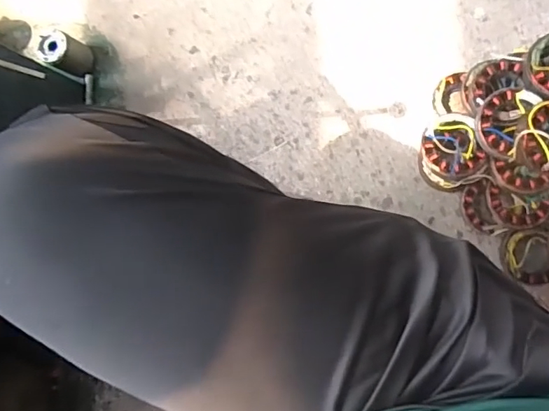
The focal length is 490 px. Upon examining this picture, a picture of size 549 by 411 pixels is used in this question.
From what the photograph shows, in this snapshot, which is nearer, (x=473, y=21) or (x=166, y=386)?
(x=166, y=386)

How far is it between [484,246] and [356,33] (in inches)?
15.28

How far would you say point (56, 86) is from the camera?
31.16 inches

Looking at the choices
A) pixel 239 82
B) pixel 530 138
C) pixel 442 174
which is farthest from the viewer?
pixel 239 82

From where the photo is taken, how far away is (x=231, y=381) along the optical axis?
12.50 inches

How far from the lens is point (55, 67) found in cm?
81.1

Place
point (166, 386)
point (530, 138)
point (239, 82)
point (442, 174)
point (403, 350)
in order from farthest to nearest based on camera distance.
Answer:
point (239, 82)
point (442, 174)
point (530, 138)
point (166, 386)
point (403, 350)

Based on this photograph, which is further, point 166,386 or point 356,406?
point 166,386

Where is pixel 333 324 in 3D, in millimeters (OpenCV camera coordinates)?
(39, 74, 310)

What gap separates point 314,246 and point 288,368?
3.03 inches

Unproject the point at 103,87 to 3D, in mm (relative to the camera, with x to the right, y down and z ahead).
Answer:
(-276, -198, 859)

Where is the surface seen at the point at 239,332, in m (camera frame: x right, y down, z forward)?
(-0.018, 0.075, 0.302)

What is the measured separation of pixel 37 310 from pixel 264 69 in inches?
22.15

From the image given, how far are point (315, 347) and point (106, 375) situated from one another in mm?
147

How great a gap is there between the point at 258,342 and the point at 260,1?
2.140 ft

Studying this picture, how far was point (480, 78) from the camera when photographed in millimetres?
608

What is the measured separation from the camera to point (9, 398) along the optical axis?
2.476 feet

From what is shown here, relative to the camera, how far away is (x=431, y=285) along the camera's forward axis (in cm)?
33.5

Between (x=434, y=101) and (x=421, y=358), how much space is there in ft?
1.584

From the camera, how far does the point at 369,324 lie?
312mm

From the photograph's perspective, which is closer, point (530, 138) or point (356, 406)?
point (356, 406)

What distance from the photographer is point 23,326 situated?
33.7 cm

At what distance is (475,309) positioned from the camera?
32.8 cm
